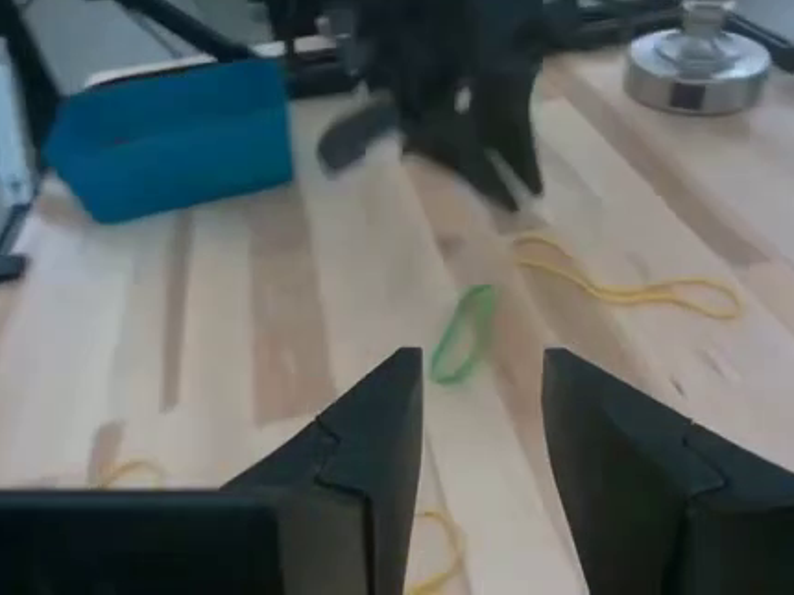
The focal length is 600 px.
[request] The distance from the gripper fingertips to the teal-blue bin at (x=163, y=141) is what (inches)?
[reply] 16.3 inches, roughly.
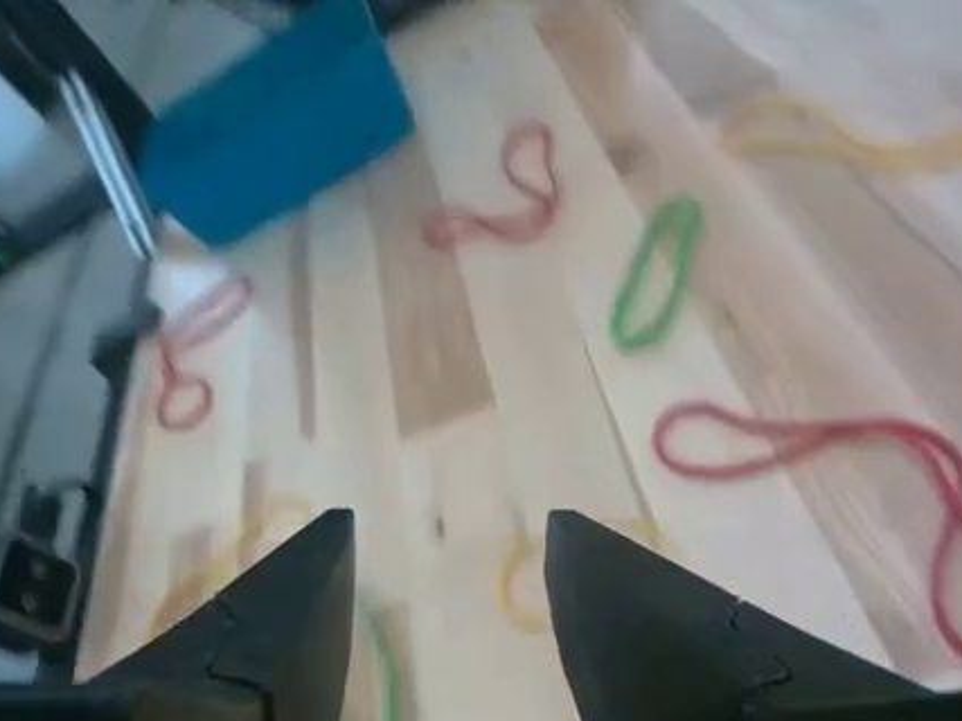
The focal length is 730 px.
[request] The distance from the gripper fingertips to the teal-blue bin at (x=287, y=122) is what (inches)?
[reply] 15.8 inches, roughly.
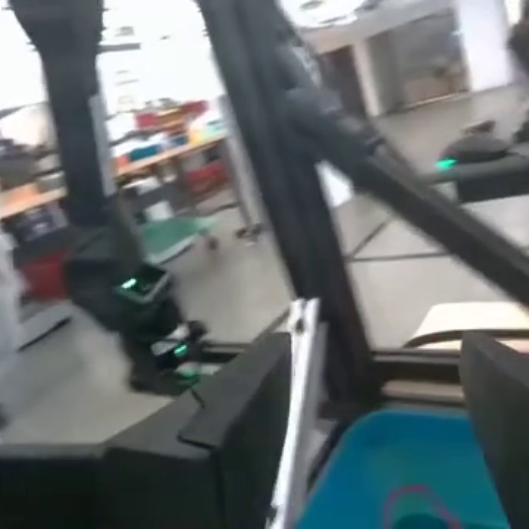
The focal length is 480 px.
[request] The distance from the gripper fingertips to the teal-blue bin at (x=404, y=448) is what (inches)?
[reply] 6.5 inches, roughly.
